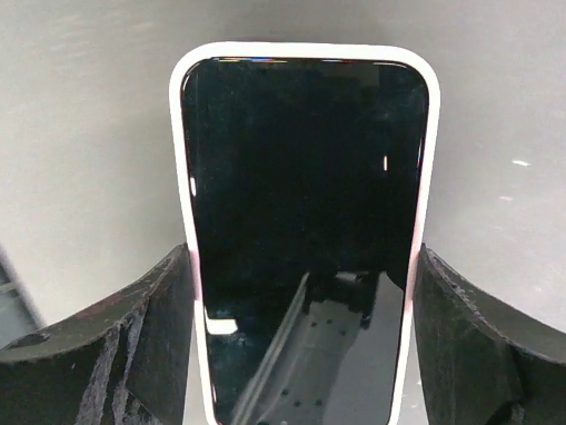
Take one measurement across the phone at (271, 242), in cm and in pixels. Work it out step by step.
Real size ~ 7.2 cm
Edge pixels: (186, 241), (424, 244)
Size in the image = sqrt((424 - 186)**2 + (244 - 241)**2) = 238 px
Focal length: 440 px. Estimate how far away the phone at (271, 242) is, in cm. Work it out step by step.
Depth = focal length * real size / size in the image = 440 * 7.2 / 238 = 13.3 cm
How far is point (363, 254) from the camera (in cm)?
13.4
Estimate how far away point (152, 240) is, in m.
0.150
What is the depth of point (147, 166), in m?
0.142
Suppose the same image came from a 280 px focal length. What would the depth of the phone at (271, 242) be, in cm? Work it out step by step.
Depth = focal length * real size / size in the image = 280 * 7.2 / 238 = 8.5 cm
